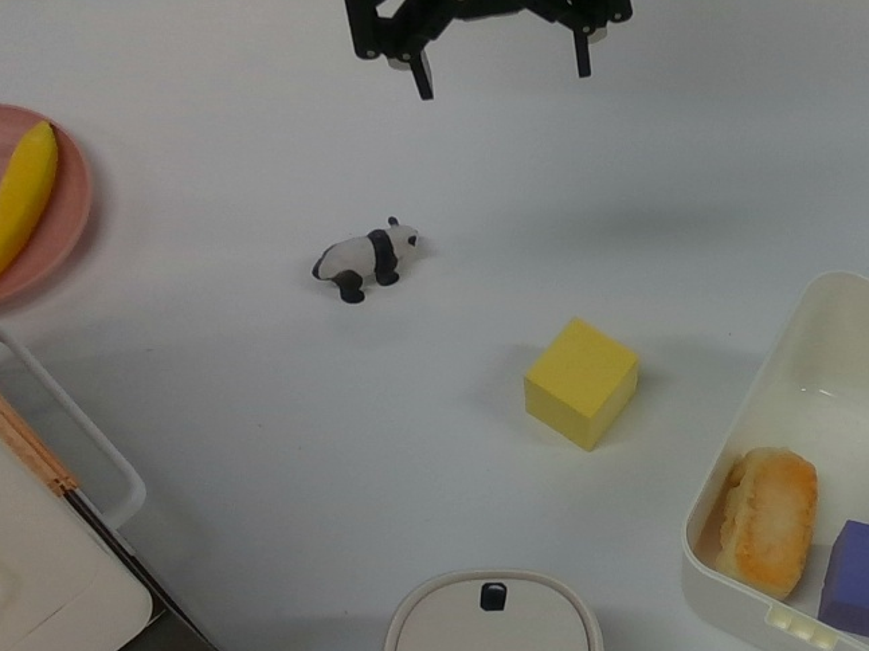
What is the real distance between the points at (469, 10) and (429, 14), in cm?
2.2
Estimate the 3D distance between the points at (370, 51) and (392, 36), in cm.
1.5
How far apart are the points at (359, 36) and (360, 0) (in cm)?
2.8
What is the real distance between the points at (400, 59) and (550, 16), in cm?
8.9
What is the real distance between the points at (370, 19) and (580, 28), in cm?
11.4
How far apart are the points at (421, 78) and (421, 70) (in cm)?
0.6
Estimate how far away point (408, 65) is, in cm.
67.6
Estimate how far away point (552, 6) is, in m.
0.632
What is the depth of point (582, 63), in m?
0.690
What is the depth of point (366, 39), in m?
0.645
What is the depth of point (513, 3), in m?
0.624
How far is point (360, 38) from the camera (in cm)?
64.3
